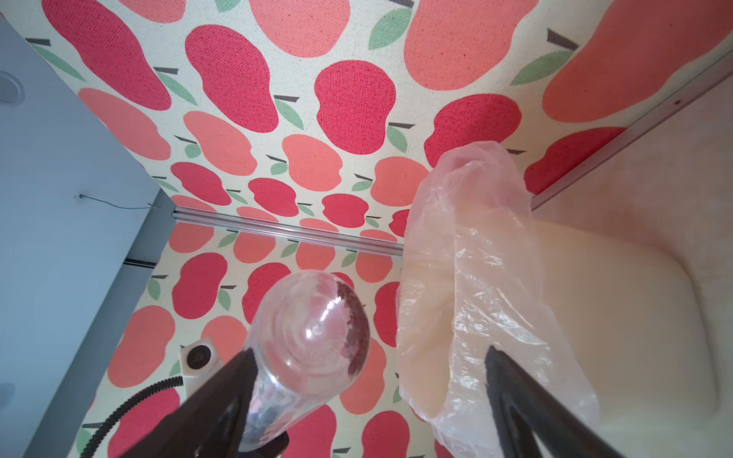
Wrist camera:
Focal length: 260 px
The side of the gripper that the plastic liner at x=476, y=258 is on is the right.
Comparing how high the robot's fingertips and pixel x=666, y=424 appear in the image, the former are higher.
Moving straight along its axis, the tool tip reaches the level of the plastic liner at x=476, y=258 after 4 in.
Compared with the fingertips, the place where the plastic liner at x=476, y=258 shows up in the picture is higher.
